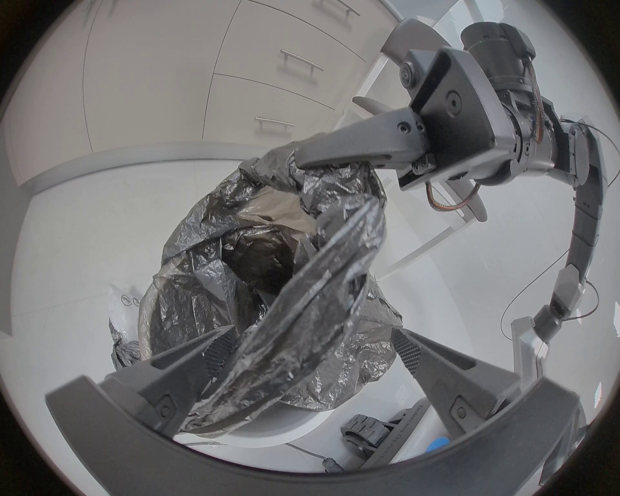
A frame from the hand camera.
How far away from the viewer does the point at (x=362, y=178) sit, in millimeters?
88 millimeters
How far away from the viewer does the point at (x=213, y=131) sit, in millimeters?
426 millimeters
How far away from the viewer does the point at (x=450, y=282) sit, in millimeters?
958 millimeters
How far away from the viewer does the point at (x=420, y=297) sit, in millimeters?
753 millimeters
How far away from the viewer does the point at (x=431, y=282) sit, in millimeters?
888 millimeters
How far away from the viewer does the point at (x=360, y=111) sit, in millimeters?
339 millimeters
